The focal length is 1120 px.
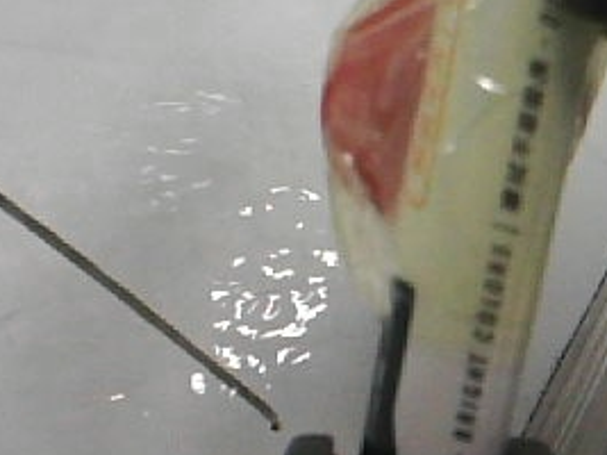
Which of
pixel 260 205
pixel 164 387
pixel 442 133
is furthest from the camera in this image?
pixel 260 205

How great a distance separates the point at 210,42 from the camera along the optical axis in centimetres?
25.0

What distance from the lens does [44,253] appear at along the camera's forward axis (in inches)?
8.39

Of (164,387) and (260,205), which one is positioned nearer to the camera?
(164,387)

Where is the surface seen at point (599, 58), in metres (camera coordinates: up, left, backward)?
(0.016, -0.028, -0.105)

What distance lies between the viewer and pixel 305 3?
268 mm

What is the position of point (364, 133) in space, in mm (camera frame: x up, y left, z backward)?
(10, -6, -116)

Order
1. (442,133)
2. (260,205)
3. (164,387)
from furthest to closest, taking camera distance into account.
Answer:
(260,205), (164,387), (442,133)

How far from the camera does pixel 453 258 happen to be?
0.349 feet

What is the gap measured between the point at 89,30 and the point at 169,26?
18 millimetres

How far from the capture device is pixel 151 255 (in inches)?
8.75

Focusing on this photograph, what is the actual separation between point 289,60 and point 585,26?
0.163m

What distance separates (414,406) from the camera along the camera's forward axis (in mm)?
109

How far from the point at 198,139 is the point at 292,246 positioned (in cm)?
3.0

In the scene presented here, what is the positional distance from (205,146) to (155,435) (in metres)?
0.063

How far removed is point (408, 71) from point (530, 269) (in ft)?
0.077

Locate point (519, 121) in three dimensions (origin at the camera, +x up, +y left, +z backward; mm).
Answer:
(10, -20, -102)

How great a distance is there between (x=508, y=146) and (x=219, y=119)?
0.145 m

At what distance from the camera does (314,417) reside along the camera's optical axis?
0.224m

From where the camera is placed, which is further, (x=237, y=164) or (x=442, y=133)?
(x=237, y=164)

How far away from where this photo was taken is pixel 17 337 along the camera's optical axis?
8.03 inches

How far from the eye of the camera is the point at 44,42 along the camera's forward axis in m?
0.231
